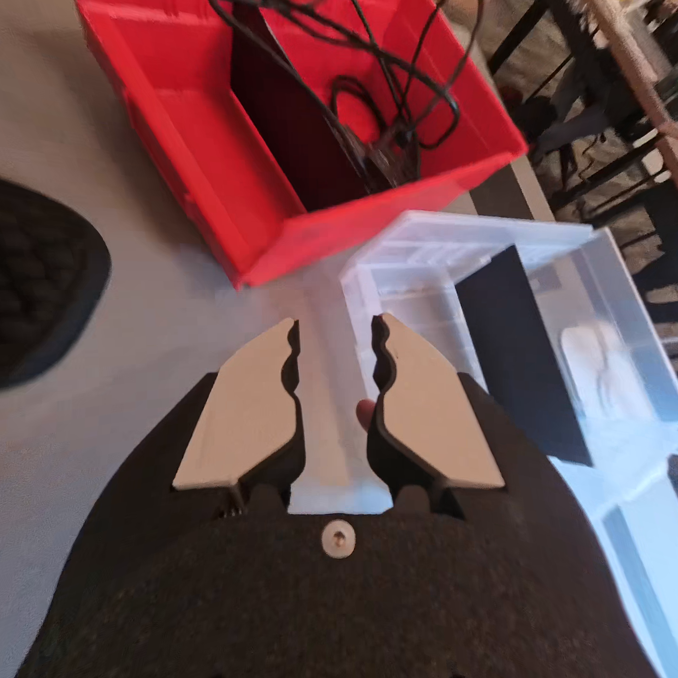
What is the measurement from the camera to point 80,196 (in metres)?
0.199

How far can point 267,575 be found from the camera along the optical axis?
4.5 cm

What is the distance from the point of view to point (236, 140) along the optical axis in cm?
25.9

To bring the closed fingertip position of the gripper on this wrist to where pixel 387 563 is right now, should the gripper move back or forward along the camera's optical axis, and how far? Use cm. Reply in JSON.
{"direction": "back", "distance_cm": 9.8}

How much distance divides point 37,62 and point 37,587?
344 millimetres

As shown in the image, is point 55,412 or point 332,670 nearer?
point 332,670

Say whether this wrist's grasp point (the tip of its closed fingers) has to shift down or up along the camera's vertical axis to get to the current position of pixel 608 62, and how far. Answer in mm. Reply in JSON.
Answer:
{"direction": "up", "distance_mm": 1167}

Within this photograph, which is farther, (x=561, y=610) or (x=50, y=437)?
(x=50, y=437)

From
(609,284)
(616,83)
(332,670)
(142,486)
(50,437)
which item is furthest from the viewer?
(616,83)

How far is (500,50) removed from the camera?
1.740 m

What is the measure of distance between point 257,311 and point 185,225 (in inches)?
3.44

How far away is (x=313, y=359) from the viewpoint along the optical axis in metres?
0.238

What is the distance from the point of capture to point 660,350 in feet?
0.926

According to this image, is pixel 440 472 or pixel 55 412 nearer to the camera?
pixel 440 472

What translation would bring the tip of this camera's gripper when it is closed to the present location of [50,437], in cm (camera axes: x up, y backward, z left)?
(-6.4, -1.6, 16.2)

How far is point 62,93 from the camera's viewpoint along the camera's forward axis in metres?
0.212

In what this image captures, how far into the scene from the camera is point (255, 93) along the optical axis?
9.56 inches

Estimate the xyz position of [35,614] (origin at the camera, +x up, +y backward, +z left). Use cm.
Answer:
(-13.7, -14.1, 15.1)

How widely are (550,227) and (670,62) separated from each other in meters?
2.310

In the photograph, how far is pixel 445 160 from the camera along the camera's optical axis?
1.034 ft

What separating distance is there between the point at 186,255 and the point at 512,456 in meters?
0.236

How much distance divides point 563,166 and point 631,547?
262.8 centimetres

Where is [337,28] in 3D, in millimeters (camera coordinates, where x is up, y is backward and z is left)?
(248, -228, 1)

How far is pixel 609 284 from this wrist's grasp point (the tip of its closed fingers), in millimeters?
339

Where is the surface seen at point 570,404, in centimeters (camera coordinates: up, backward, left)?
(-5.3, -23.2, -18.8)

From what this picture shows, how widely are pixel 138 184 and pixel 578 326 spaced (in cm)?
55.9

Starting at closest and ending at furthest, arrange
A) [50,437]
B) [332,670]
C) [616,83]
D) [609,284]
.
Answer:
[332,670]
[50,437]
[609,284]
[616,83]
